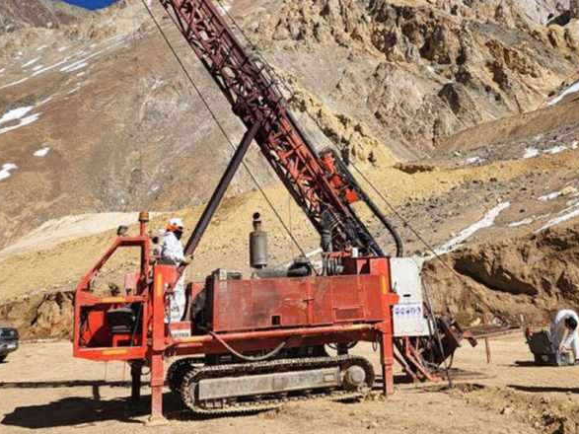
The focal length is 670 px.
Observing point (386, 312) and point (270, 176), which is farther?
point (270, 176)

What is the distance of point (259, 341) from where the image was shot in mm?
8614

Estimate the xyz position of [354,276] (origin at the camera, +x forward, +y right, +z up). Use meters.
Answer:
(9.00, 0.89, -0.81)

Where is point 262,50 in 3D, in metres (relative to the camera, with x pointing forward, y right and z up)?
(67.50, -2.62, 16.73)

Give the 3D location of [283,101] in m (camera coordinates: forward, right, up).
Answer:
(13.62, -0.11, 2.36)

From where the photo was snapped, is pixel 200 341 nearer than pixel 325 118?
Yes

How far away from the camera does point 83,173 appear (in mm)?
55885

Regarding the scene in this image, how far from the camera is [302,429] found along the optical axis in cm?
747

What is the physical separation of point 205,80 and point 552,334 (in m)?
58.7

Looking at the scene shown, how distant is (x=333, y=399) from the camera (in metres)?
8.74

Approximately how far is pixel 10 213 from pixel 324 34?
41077 millimetres

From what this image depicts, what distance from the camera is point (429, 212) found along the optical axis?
2893 centimetres

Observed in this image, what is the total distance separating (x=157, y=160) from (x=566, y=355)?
48182 millimetres

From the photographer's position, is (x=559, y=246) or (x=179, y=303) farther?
(x=559, y=246)

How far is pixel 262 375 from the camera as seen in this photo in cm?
846

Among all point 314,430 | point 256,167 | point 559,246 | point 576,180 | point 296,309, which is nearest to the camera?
point 314,430

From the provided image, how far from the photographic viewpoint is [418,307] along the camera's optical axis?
9.61 meters

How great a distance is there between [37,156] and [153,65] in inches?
722

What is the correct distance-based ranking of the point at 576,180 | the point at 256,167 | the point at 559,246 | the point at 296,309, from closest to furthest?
the point at 296,309, the point at 559,246, the point at 576,180, the point at 256,167

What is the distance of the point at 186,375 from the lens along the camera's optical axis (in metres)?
8.36

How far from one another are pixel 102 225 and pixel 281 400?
38878mm

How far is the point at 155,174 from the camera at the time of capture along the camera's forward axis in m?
54.8

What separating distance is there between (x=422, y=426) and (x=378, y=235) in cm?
2089
